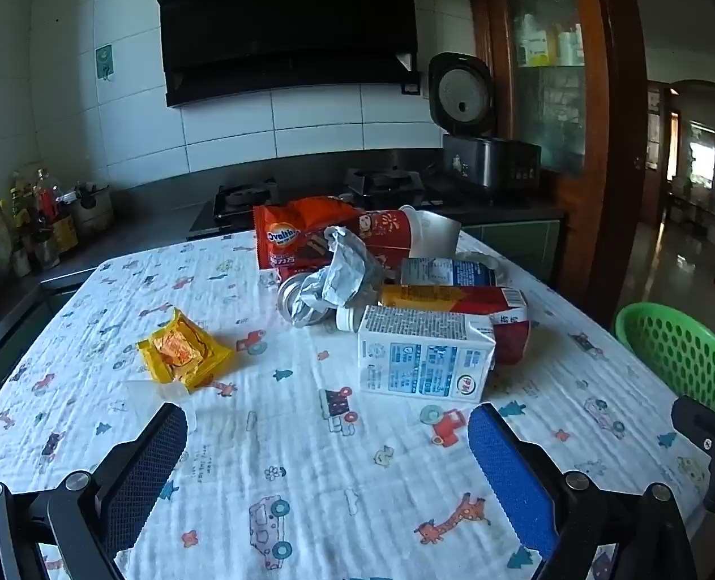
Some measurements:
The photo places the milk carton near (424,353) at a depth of 25.8 centimetres.
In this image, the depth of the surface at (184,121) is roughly 101.3 centimetres.
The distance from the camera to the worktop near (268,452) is 23.3 centimetres.
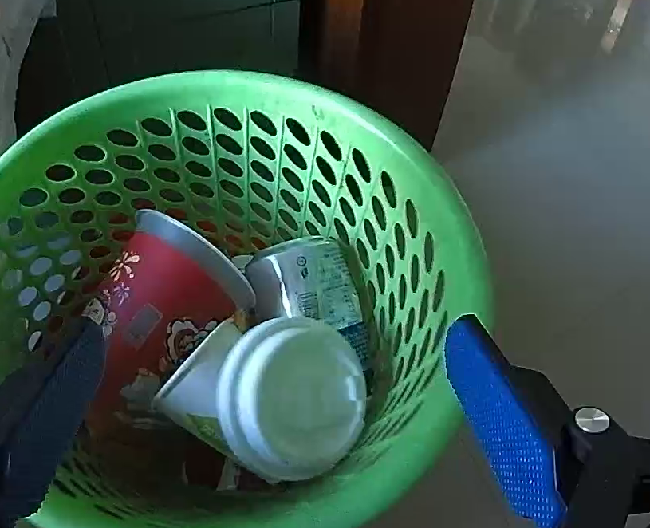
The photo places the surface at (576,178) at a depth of 135.0 centimetres.
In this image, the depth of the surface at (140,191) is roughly 31.3 centimetres.
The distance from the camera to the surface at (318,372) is 26.0 centimetres.
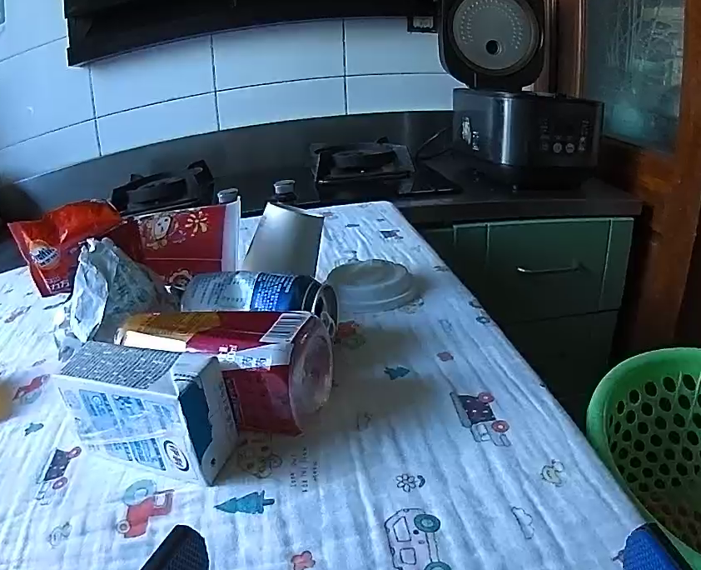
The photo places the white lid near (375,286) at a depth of 45.2 centimetres.
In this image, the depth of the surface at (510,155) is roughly 89.5 centimetres.
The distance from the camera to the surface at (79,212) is 35.2 centimetres.
